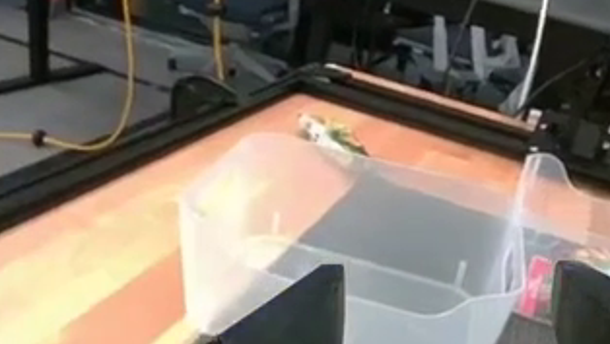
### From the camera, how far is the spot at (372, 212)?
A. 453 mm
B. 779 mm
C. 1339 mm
A

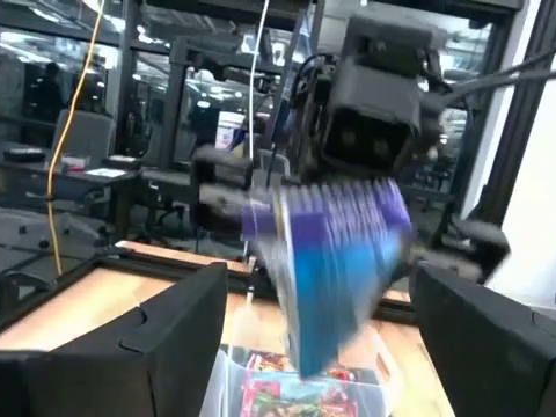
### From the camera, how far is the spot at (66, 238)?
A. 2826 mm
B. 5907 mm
A

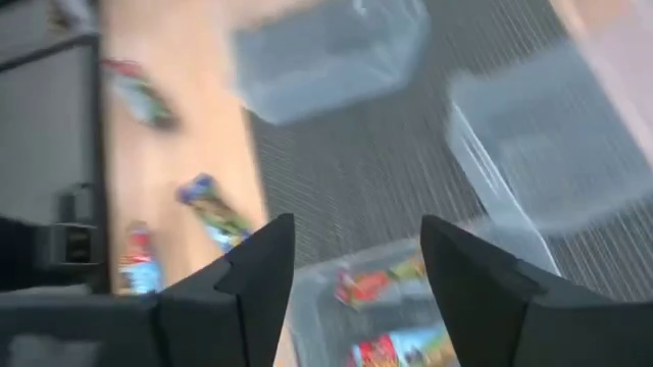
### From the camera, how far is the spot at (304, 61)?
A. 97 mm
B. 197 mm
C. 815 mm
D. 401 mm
D

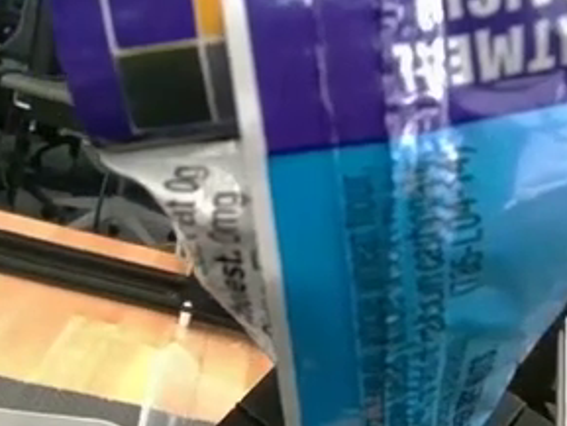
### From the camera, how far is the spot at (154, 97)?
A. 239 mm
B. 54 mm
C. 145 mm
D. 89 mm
B

